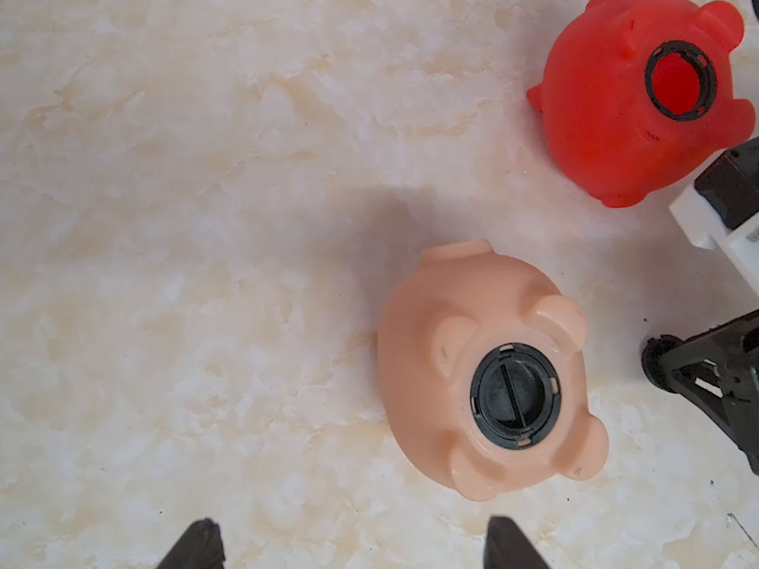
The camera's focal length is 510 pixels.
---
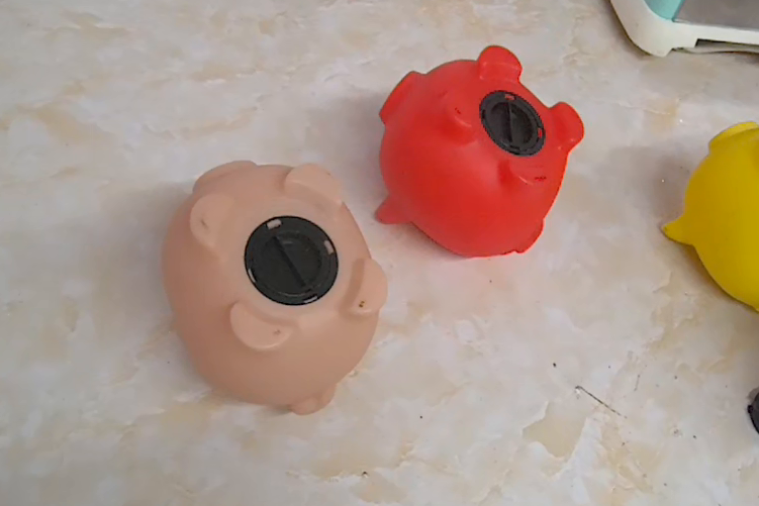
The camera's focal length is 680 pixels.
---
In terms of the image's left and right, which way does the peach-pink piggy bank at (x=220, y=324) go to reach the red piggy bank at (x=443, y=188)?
right

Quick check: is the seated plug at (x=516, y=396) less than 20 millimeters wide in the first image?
no

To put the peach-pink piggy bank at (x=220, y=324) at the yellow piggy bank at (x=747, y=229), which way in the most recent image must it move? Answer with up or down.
up

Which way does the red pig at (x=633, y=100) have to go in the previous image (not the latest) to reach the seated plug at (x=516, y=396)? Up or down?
down

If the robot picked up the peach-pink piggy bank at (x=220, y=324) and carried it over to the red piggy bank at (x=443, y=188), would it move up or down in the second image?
up

